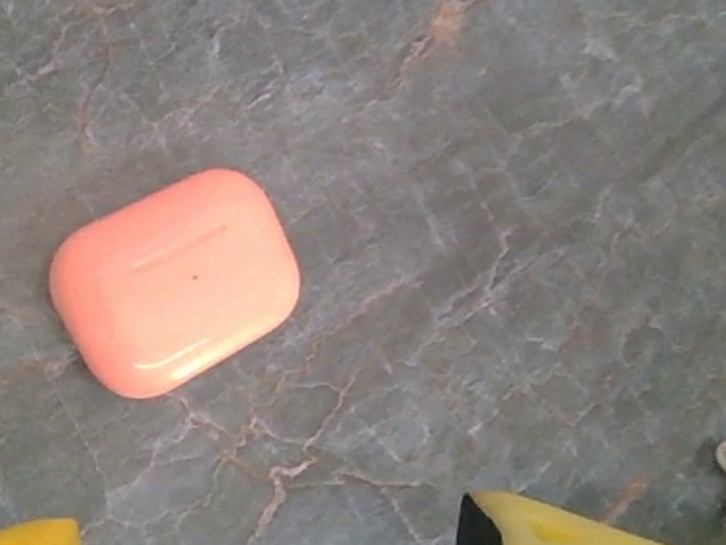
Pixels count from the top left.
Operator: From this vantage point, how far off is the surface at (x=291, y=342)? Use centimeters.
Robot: 21.5
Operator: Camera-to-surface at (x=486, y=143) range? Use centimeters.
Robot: 25.6
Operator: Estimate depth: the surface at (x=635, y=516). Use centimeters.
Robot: 27.4
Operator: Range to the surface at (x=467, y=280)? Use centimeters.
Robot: 24.7
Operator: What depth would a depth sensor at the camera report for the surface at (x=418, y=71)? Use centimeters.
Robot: 24.5
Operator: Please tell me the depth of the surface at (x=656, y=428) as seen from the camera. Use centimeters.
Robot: 28.2
